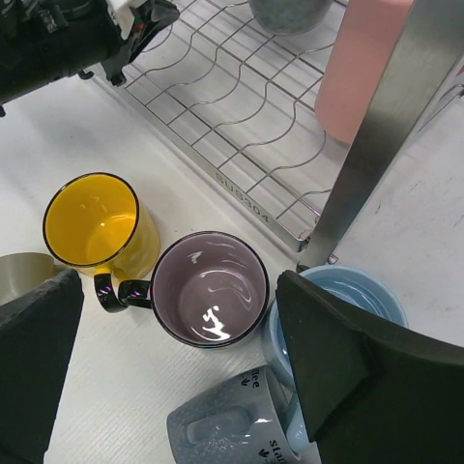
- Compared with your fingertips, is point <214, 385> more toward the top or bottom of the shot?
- Point <214, 385> is closer to the bottom edge than the fingertips.
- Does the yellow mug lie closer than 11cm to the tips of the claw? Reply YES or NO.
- NO
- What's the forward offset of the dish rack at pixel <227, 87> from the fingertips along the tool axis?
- 34.2cm from the fingertips.
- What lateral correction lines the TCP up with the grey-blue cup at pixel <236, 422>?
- Something like 3.9cm right.
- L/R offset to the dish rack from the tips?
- 5.4cm right, more or less.
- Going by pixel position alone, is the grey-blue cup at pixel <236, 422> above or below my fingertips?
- The grey-blue cup at pixel <236, 422> appears below the fingertips in the photo.
